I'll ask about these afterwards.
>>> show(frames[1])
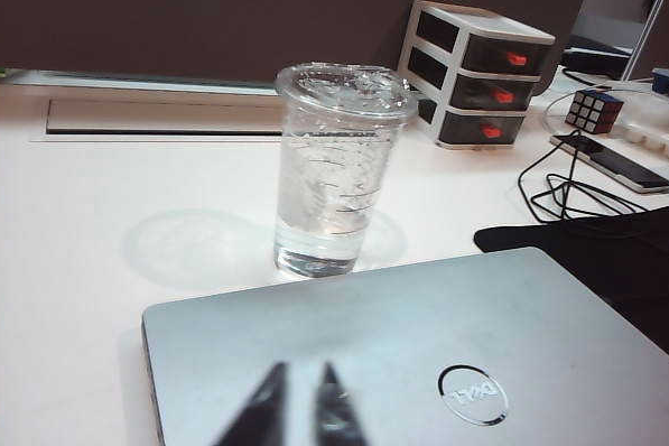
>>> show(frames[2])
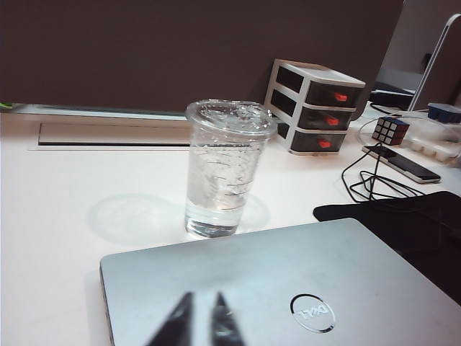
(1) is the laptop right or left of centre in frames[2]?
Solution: Right.
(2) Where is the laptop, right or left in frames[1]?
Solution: Right.
